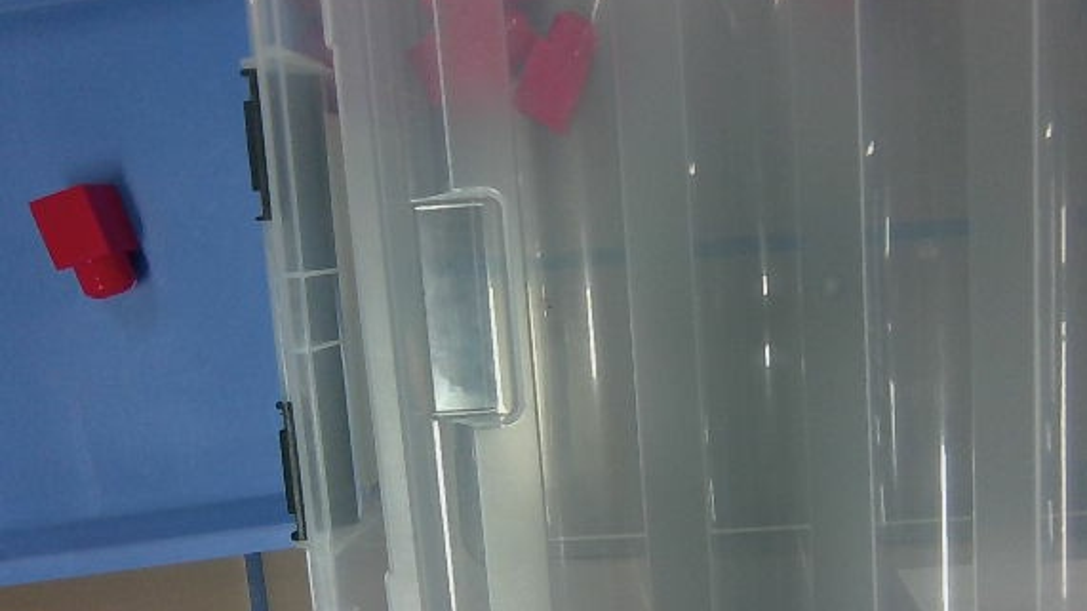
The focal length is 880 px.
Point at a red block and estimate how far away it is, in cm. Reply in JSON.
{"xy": [82, 219], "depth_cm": 45.4}
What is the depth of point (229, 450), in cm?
49.5
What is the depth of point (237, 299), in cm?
48.4
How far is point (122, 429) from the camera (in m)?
0.49
